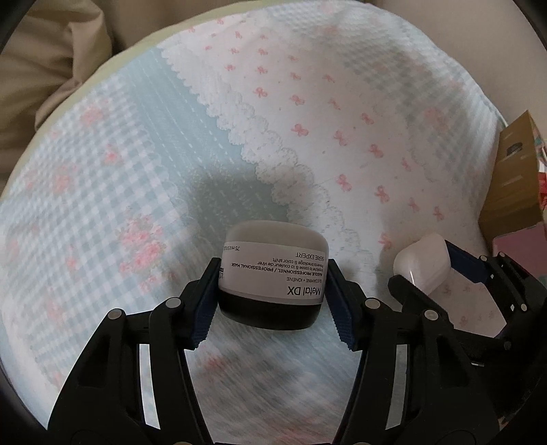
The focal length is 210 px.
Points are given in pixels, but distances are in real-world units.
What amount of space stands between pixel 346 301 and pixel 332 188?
0.110m

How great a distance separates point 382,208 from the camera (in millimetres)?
171

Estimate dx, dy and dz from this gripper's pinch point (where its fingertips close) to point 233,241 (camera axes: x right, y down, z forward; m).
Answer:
(-0.019, -0.021, -0.030)

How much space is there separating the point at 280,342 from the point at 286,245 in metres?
0.091

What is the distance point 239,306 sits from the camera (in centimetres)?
9.2

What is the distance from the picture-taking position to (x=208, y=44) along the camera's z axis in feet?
0.697

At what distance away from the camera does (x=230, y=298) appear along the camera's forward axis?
9.4 centimetres

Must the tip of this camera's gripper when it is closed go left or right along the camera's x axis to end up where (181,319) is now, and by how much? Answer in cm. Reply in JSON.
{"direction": "left", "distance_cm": 3.7}

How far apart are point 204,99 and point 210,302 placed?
0.193 m

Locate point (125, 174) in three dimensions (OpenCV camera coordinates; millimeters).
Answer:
(-141, -37, 162)

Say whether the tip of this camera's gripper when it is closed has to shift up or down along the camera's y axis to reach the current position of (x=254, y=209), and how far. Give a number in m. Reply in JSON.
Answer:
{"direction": "up", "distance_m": 0.038}

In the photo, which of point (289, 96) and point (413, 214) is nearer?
point (413, 214)

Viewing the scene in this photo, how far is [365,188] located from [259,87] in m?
0.150

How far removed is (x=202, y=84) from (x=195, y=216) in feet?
0.499

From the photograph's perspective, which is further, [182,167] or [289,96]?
[289,96]

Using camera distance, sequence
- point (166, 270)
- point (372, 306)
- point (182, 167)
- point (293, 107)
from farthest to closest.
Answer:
point (293, 107)
point (182, 167)
point (166, 270)
point (372, 306)

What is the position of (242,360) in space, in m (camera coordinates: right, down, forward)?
(-0.023, 0.111, 0.130)

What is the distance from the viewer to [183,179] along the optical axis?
16.5cm

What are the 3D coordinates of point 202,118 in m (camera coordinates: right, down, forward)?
(-0.069, -0.092, 0.182)

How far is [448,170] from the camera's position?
0.189 metres

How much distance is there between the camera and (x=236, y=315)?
0.094 m

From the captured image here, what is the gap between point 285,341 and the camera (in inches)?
5.37

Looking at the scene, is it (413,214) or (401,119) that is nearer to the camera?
(413,214)

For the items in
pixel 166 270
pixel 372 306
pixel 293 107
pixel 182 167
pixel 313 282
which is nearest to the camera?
pixel 372 306

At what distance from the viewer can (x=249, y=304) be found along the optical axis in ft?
0.295

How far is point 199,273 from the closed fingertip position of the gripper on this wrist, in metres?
0.058

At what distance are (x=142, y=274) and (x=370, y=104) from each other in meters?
0.287
